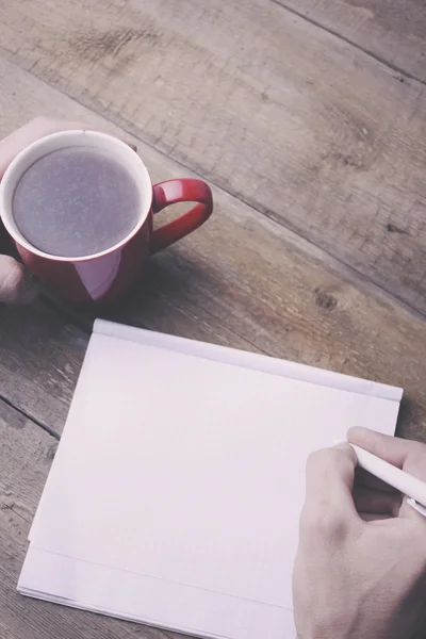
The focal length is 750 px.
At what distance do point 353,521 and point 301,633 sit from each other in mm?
96

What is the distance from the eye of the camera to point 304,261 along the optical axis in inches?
27.4

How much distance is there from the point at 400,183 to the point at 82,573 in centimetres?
46

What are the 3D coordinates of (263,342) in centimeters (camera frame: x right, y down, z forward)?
(5, 2, 68)

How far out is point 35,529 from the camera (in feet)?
2.08

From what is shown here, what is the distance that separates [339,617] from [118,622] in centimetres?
19

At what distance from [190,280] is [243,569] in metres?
0.26

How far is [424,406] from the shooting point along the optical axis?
67 cm

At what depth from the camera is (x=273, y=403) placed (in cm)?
66

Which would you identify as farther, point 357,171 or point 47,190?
point 357,171

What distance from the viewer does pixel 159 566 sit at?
2.05 feet

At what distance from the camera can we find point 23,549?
0.64 m

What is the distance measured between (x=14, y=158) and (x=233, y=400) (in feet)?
0.90

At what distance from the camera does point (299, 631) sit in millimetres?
582

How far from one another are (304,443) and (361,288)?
155mm

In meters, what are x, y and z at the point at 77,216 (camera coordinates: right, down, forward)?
(-0.10, -0.08, 0.57)

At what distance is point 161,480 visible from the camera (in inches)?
25.2

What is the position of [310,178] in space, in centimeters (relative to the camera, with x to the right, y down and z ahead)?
(9, -13, 71)

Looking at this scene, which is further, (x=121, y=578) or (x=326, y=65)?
(x=326, y=65)

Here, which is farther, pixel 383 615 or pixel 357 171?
pixel 357 171

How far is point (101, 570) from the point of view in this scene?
0.62 meters
